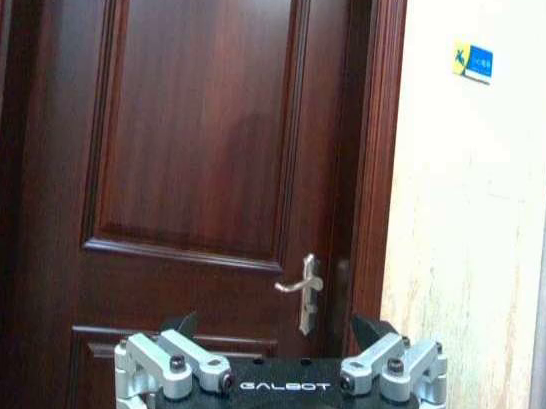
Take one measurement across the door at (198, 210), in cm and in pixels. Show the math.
True size ≈ 68.5 cm
Edges: (21, 198), (333, 220)
Size in the image = sqrt((333 - 21)^2 + (220 - 198)^2) = 313 px
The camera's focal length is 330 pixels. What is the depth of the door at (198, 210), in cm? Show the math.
Depth = focal length * true size / size in the image = 330 * 68.5 / 313 = 72.2 cm
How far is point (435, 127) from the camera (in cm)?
78.7
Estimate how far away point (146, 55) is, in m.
0.716
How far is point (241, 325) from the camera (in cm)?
76.7
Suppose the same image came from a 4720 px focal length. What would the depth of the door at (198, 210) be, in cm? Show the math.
Depth = focal length * true size / size in the image = 4720 * 68.5 / 313 = 1033.0 cm
